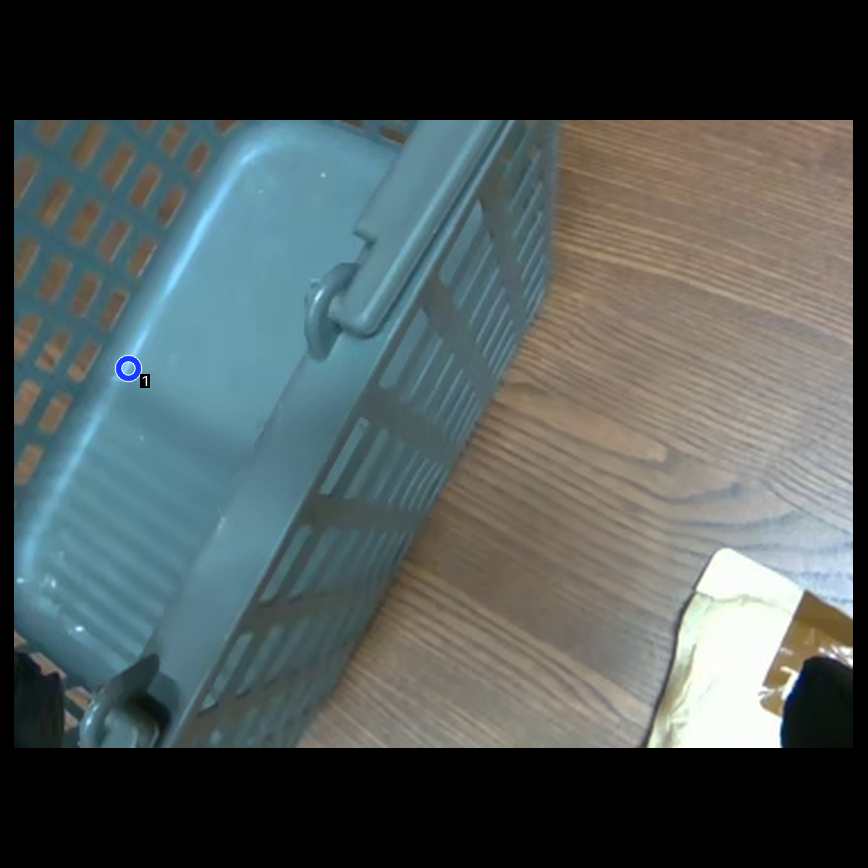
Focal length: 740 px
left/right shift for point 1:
Left by 7.0 inches
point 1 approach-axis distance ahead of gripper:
14.7 inches
